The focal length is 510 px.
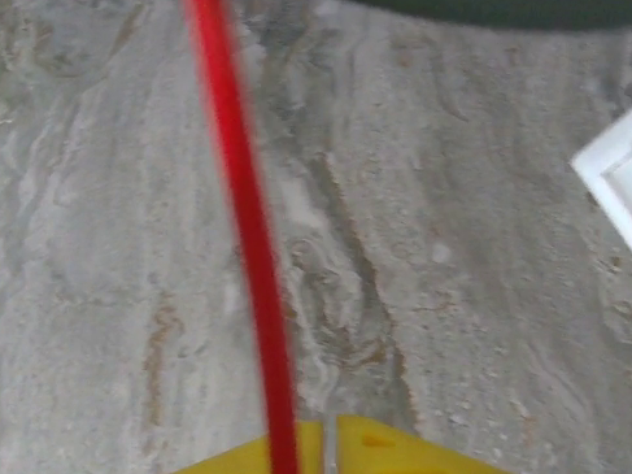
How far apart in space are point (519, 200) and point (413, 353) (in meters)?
0.098

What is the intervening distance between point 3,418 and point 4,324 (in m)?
0.055

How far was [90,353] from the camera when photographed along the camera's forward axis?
285mm

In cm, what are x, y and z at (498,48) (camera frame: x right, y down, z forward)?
(10.7, -11.0, 29.6)

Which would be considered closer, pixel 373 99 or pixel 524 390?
pixel 524 390

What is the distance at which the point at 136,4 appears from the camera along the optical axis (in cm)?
36.2

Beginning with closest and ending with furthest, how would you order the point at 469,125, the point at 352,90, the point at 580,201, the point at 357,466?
the point at 357,466 → the point at 580,201 → the point at 469,125 → the point at 352,90

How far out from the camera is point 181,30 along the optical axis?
1.138 feet

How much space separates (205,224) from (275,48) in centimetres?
12.3

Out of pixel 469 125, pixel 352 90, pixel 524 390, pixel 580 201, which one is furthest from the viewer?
pixel 352 90

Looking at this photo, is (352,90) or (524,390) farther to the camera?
(352,90)

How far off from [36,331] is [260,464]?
0.896 ft

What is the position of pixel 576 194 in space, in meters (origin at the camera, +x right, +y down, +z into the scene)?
(0.136, -0.022, 0.261)

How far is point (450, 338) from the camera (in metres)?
0.250

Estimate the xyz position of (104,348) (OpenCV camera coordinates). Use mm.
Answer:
(-119, 63, 284)

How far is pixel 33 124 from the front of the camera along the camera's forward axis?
34.6cm

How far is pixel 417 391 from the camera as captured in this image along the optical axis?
24.5 centimetres

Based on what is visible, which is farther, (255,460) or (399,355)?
(399,355)

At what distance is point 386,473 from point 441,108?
0.254m

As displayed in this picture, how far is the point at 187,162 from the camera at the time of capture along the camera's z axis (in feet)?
1.024

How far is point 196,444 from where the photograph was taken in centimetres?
25.7

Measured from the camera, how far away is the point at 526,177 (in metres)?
0.269

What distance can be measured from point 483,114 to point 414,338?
0.132 m
